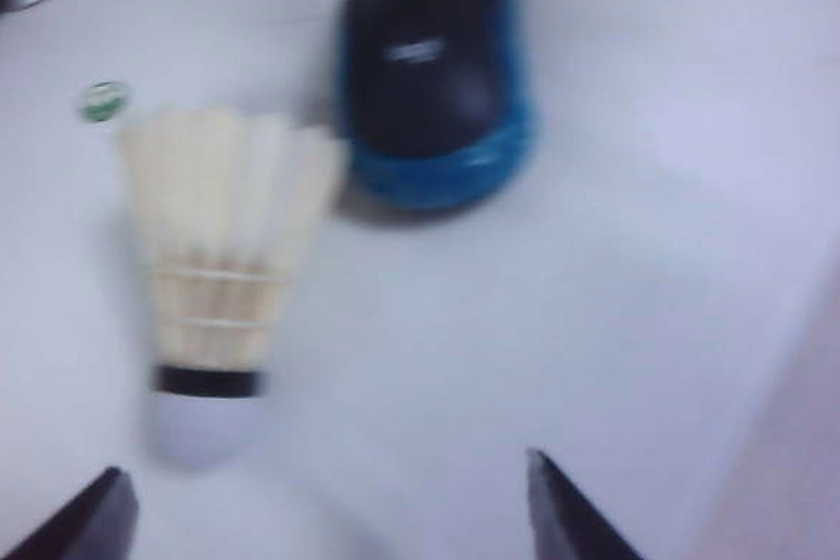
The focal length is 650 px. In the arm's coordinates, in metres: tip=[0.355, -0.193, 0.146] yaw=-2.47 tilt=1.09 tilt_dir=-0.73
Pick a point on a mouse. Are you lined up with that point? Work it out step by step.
Mouse: pixel (433, 101)
Where the gripper would land if lowered vertically: (437, 536)
Error right in the image ≈ 0.010 m
Error up in the image ≈ 0.097 m
Image right, in the arm's axes = (cos(yaw), sin(yaw)) = (cos(-2.47), sin(-2.47)) = (-0.783, -0.622)
Image up, in the arm's axes = (-sin(yaw), cos(yaw)) = (0.622, -0.783)
Move = error right * image right + error up * image up = 0.010 * (-0.783, -0.622) + 0.097 * (0.622, -0.783) = (0.053, -0.082) m
New position = tip + move = (0.355, -0.193) + (0.053, -0.082) = (0.408, -0.275) m
Distance to move = sqrt(0.053^2 + (-0.082)^2) = 0.098 m
Lined up (within 0.02 m)? 0.098 >= 0.02, so no
